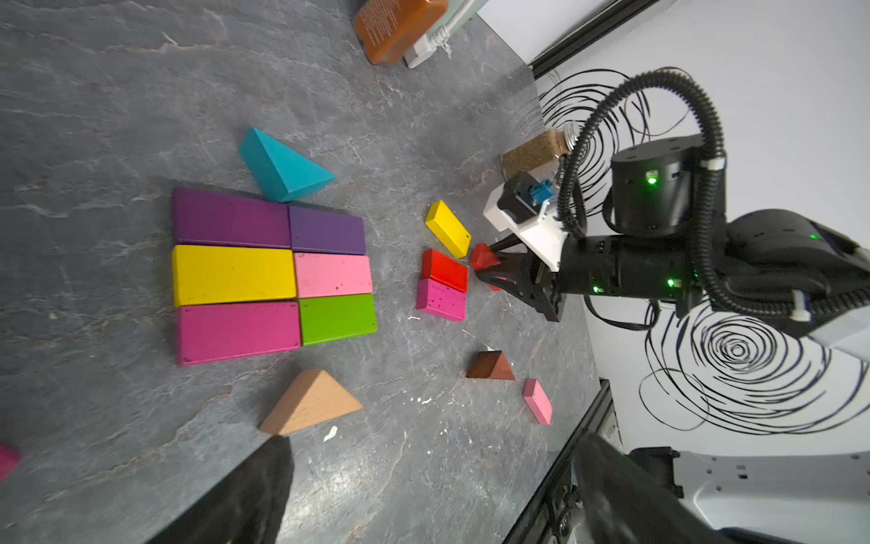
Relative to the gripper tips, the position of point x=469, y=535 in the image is lower.
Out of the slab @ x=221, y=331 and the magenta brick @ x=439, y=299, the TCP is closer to the slab.
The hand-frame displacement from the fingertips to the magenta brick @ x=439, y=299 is 0.3 inches right, 2.8 inches down and 7.9 inches forward.
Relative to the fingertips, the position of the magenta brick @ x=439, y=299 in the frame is higher.
